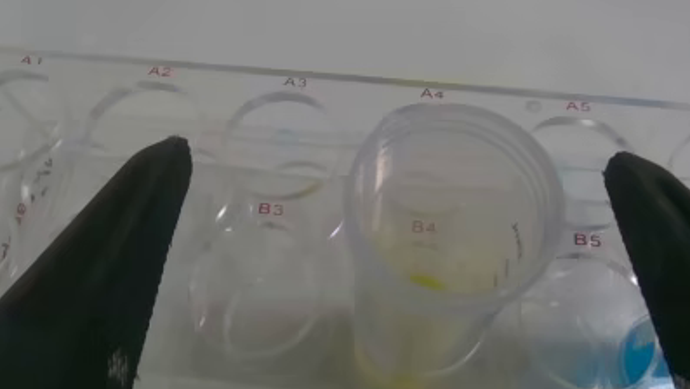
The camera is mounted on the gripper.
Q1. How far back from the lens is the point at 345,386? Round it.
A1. Approximately 7 inches

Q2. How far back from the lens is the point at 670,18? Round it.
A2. Approximately 10 inches

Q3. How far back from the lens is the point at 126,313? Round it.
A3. Approximately 4 inches

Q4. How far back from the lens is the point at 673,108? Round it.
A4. Approximately 9 inches

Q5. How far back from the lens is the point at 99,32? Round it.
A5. Approximately 10 inches

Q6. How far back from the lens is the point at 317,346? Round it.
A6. Approximately 7 inches

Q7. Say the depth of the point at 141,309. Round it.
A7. Approximately 4 inches

